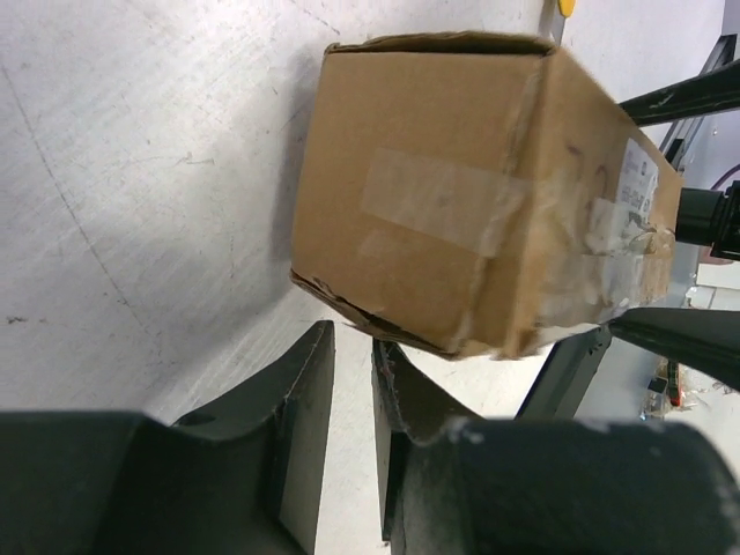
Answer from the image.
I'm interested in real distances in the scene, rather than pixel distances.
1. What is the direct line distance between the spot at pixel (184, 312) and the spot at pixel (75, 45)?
approximately 3.0 inches
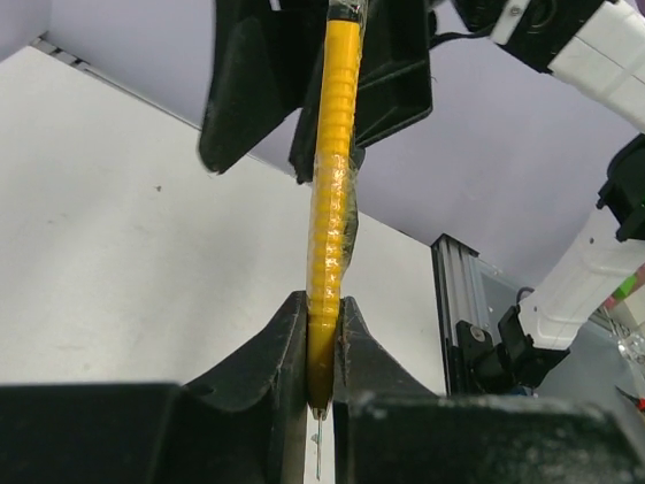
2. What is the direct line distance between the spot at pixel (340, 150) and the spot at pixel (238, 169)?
approximately 23.6 inches
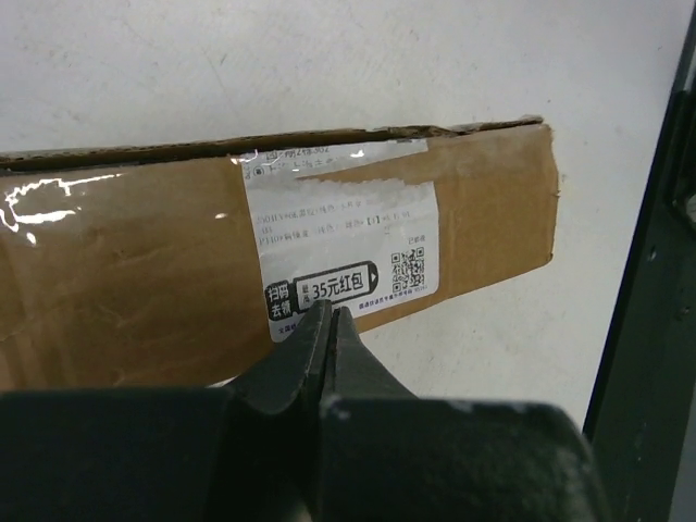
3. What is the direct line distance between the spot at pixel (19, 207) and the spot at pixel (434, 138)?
approximately 5.3 inches
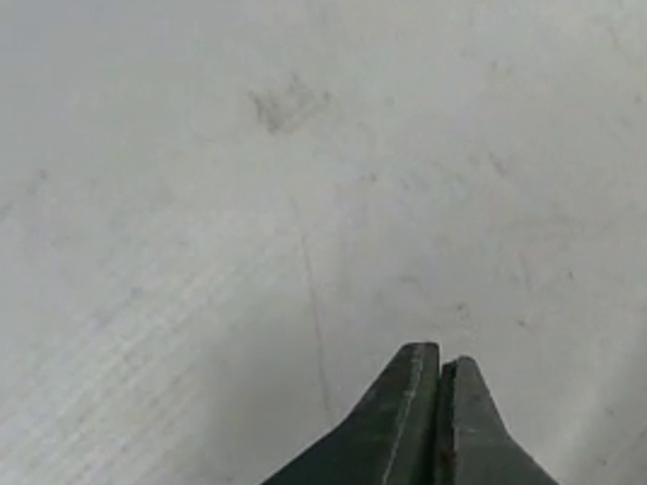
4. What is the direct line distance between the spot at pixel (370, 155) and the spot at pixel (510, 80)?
approximately 1.7 inches
